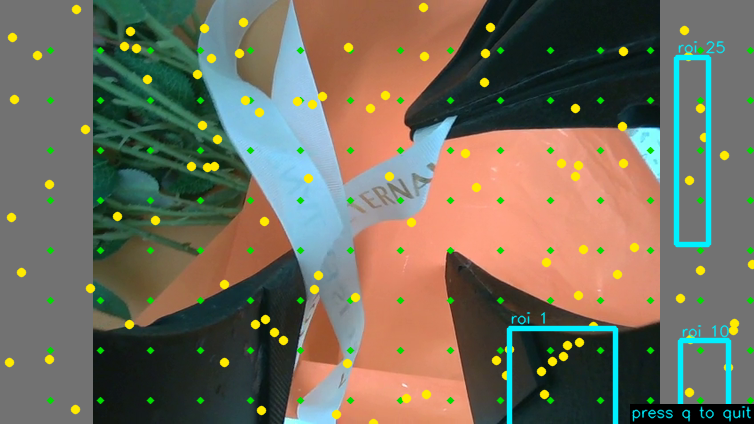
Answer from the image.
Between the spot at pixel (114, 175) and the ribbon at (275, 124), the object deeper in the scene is the spot at pixel (114, 175).
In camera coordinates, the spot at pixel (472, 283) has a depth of 0.105m.
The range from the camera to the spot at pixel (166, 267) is 0.208m.
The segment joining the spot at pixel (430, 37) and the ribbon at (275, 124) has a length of 0.114m.
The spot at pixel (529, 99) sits 0.090m from the camera.
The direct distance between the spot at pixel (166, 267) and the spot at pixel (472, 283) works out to 0.187m.
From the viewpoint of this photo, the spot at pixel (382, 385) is 0.203m away.
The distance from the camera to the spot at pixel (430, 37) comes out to 0.196m.
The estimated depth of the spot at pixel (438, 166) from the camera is 0.202m.
